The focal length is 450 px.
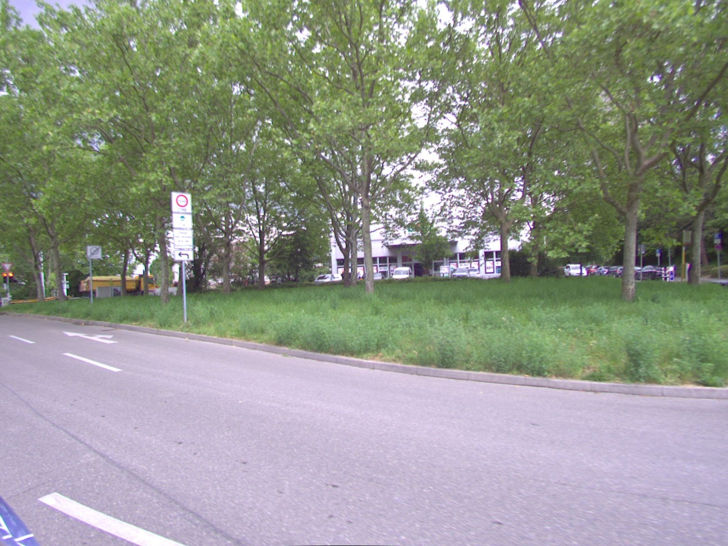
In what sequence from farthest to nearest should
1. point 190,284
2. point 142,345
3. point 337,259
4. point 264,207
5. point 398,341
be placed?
point 337,259 > point 190,284 > point 264,207 > point 142,345 > point 398,341

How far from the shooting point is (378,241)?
60.8m

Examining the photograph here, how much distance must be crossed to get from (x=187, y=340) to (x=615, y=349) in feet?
31.1

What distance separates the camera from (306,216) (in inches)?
1853

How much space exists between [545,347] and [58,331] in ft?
50.8

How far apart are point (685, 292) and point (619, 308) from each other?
19.1 feet

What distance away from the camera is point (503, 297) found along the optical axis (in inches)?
619

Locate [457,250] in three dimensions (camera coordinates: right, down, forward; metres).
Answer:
(11.98, -2.78, 59.00)

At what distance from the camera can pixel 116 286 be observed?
151ft

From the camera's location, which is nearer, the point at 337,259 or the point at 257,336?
the point at 257,336

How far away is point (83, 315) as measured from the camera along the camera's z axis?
1812 centimetres

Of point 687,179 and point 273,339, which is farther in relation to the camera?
point 687,179

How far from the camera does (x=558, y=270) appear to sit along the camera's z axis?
39579 millimetres

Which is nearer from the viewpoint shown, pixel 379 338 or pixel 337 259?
pixel 379 338

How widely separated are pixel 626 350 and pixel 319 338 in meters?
4.87

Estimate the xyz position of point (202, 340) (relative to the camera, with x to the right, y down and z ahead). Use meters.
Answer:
(-4.00, 1.61, 11.06)

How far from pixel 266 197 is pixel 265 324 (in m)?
34.6

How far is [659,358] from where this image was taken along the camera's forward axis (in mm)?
5834

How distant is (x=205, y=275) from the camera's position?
51.0 meters

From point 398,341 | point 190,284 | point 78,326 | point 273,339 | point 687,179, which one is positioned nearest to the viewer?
point 398,341

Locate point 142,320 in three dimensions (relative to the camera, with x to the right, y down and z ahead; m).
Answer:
(-7.52, 1.57, 15.14)

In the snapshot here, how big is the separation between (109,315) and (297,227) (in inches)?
1203

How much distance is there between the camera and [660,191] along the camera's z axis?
14.2m
